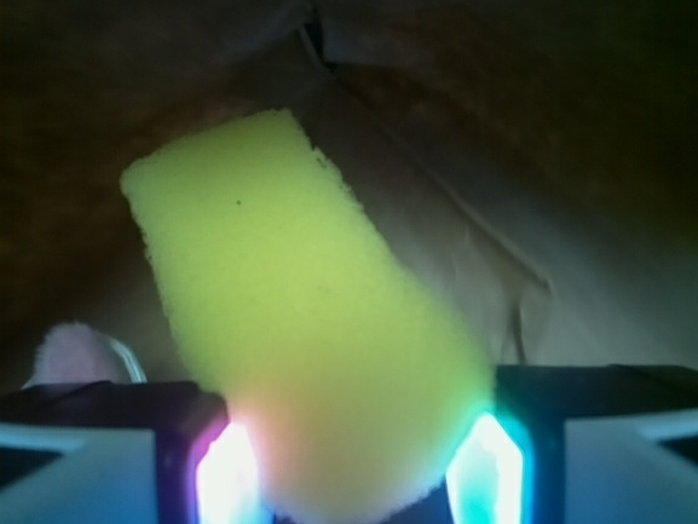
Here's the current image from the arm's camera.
### What depth does the camera see the spot at (350,177) at?
About 105 millimetres.

### I want to know how far the spot at (570,205) is from the camera.
Somewhere near 95 millimetres.

### Which one is less deep in the scene, the spot at (476,18) or the spot at (22,269)?
The spot at (476,18) is closer.

### please estimate depth for the spot at (521,347)
91 millimetres.

### the camera and the spot at (327,39) more than 240 millimetres apart? Reply YES or NO.
NO

